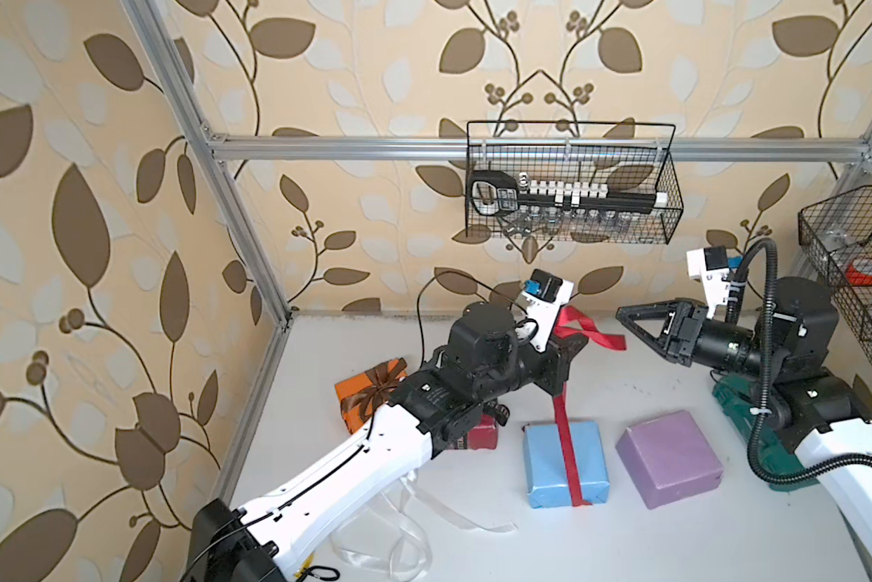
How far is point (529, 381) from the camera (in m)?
0.627
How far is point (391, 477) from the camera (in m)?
0.508
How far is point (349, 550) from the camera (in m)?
0.870
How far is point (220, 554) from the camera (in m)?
0.462
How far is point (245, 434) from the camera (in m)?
1.077
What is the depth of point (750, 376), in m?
0.590
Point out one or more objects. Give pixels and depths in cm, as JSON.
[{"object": "purple gift box", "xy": [668, 458], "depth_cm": 89.9}, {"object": "white satin ribbon", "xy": [408, 554], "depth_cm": 87.0}]
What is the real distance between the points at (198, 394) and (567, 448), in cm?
67.7
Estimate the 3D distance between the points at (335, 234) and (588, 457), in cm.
69.1
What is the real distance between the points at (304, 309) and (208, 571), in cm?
91.4
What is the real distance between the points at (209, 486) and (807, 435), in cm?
99.0
